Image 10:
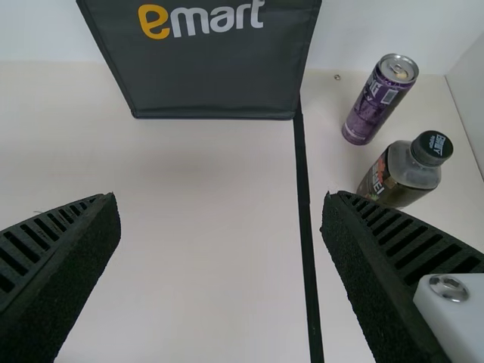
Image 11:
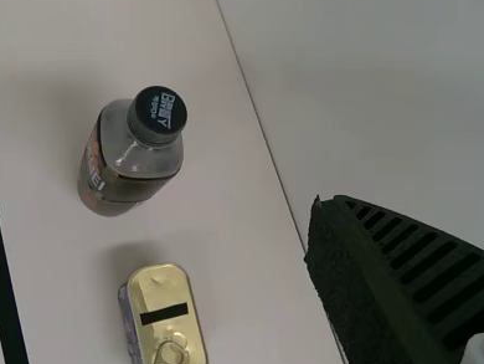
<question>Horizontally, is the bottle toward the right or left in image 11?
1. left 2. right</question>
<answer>1</answer>
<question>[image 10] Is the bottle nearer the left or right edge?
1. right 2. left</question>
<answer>1</answer>
